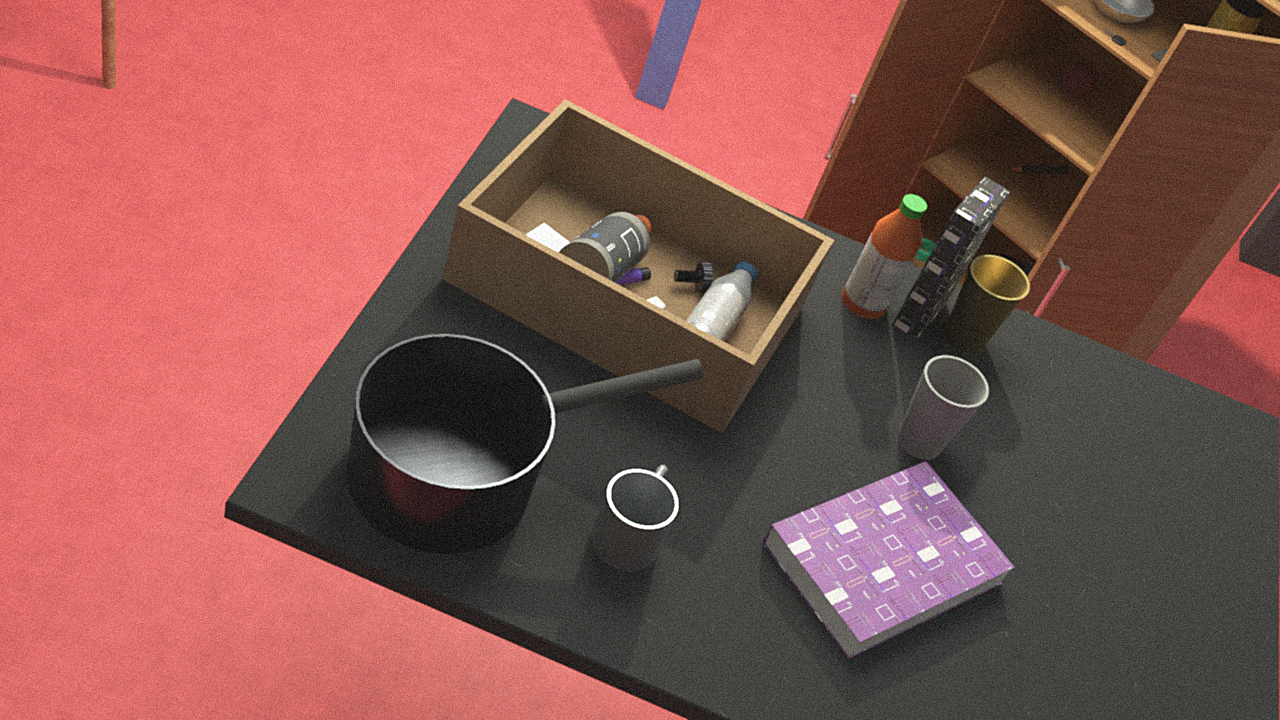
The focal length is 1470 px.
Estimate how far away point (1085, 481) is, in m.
1.794
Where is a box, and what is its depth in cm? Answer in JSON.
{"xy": [951, 257], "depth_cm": 179.2}
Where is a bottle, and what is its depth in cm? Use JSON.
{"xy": [611, 245], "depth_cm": 171.8}
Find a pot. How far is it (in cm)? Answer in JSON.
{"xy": [461, 438], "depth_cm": 159.1}
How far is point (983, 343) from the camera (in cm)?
188.6
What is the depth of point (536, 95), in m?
3.549
